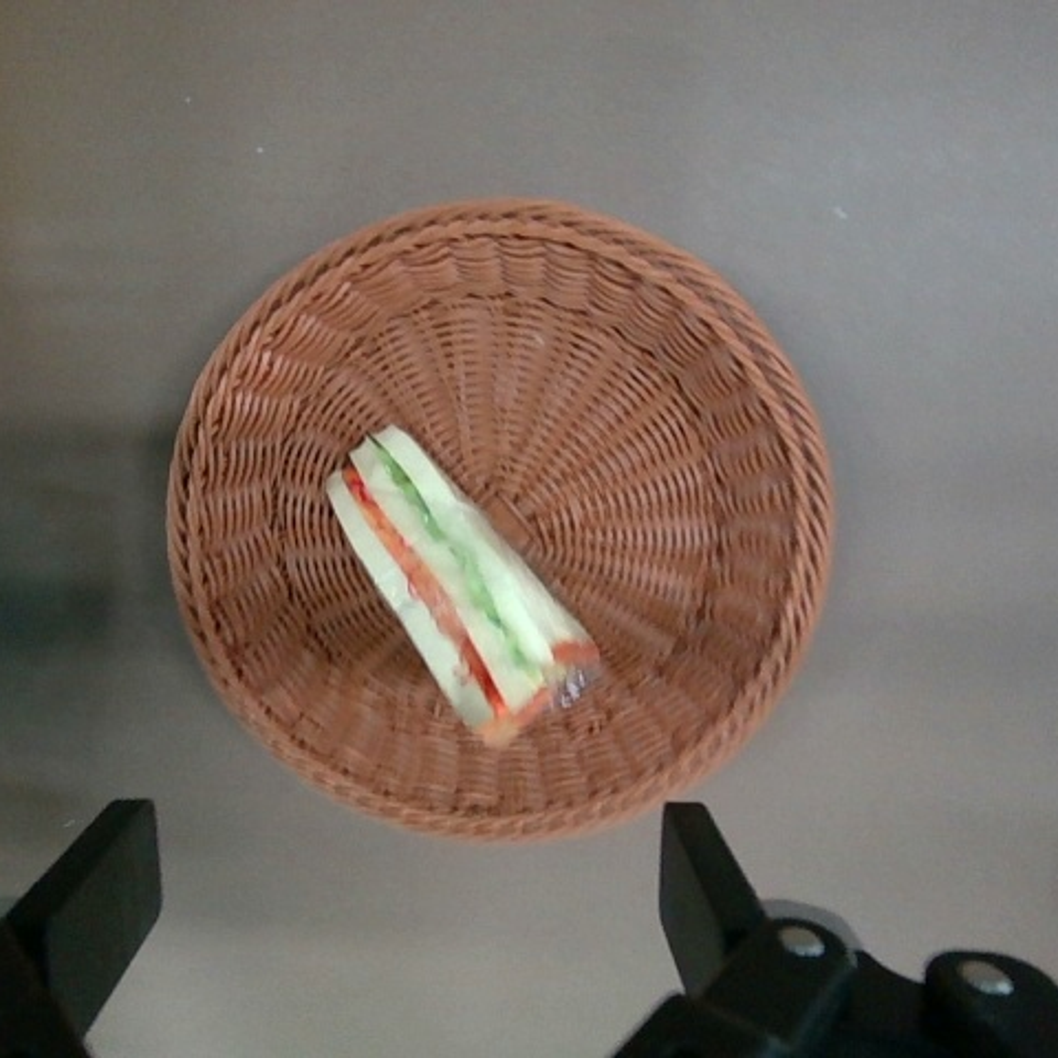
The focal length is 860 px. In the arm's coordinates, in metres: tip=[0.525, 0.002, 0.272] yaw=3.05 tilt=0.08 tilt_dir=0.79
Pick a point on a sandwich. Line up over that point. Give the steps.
Sandwich: pixel (459, 583)
Going straight down, the gripper lands at: (469, 567)
Gap right in the picture ≈ -0.005 m
Gap up in the picture ≈ -0.005 m
Picture right, in the arm's axes = (cos(yaw), sin(yaw)) = (cos(3.05), sin(3.05)) = (-0.996, 0.091)
Picture up, in the arm's axes = (-sin(yaw), cos(yaw)) = (-0.091, -0.996)
Move = gap right × picture right + gap up × picture up = -0.005 × (-0.996, 0.091) + (-0.005) × (-0.091, -0.996) = (0.005, 0.005) m
New position = tip + move = (0.525, 0.002) + (0.005, 0.005) = (0.530, 0.007) m
Distance to move = √(0.005² + 0.005²) = 0.007 m
Lined up before the move (within 0.02 m)? 0.007 < 0.02, so yes
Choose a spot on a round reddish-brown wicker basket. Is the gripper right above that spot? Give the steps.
Round reddish-brown wicker basket: pixel (695, 441)
Going straight down, the gripper lands at: (469, 567)
Gap right in the picture ≈ 0.104 m
Gap up in the picture ≈ 0.041 m
Picture right, in the arm's axes = (cos(yaw), sin(yaw)) = (cos(3.05), sin(3.05)) = (-0.996, 0.091)
Picture up, in the arm's axes = (-sin(yaw), cos(yaw)) = (-0.091, -0.996)
Move = gap right × picture right + gap up × picture up = 0.104 × (-0.996, 0.091) + 0.041 × (-0.091, -0.996) = (-0.107, -0.031) m
New position = tip + move = (0.525, 0.002) + (-0.107, -0.031) = (0.418, -0.029) m
Distance to move = √((-0.107)² + (-0.031)²) = 0.111 m
Lined up (within 0.02 m)? 0.111 ≥ 0.02, so no
